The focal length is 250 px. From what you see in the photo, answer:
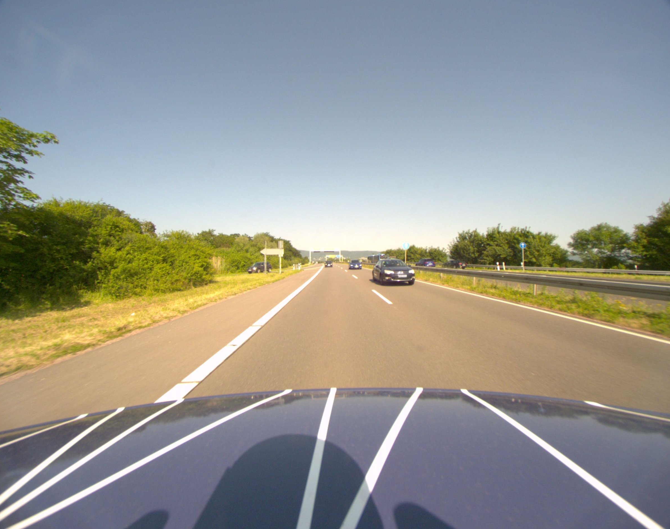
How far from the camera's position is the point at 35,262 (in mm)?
11429

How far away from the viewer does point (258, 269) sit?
36.9 metres

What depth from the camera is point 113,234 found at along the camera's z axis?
15.0 meters

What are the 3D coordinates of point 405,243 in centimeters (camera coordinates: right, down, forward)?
(749, -225, 2693)

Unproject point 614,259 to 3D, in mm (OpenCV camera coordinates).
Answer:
(36162, -698, 33090)

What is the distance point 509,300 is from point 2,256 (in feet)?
64.5

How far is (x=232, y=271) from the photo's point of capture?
42687 mm

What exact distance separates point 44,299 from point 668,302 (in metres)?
20.7

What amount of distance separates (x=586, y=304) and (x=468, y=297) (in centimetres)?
334

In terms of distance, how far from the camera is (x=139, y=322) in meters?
8.00

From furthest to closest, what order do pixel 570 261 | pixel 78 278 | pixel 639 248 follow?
pixel 570 261 > pixel 639 248 > pixel 78 278

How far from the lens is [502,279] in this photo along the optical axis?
1054cm

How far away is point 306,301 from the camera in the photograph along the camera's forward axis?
10.2 metres

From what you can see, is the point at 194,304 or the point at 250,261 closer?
the point at 194,304

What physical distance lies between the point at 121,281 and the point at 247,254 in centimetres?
3373

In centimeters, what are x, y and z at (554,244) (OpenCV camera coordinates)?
(3504, -321, 4076)

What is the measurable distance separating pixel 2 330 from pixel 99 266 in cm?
662

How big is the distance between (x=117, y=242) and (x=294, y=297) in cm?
1093

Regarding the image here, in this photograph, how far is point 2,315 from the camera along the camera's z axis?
35.2 feet

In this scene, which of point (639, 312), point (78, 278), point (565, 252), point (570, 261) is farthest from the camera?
point (565, 252)

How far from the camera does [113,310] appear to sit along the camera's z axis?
33.5 ft

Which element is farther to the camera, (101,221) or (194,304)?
(101,221)
